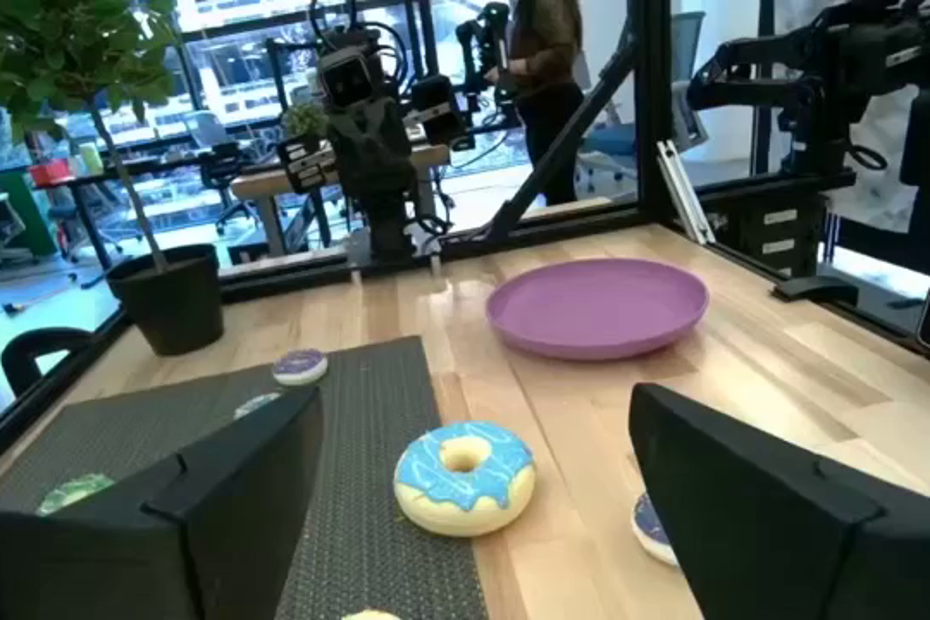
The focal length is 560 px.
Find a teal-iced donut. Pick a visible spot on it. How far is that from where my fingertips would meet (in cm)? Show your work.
Where the fingertips would meet: at (481, 414), depth ≈ 11.0 cm
Teal-iced donut: at (464, 477), depth ≈ 30.7 cm
Forward = object depth - fingertip depth = 30.7 - 11.0 = 19.7 cm
Right of the fingertips ≈ 0.9 cm
Down from the fingertips ≈ 7.0 cm
Straight-line distance = √(forward² + right² + down²) = √(19.7² + 0.9² + 7.0²) = 20.9 cm
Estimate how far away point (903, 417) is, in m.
0.328
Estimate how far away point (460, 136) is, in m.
0.574
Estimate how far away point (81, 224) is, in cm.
432.9
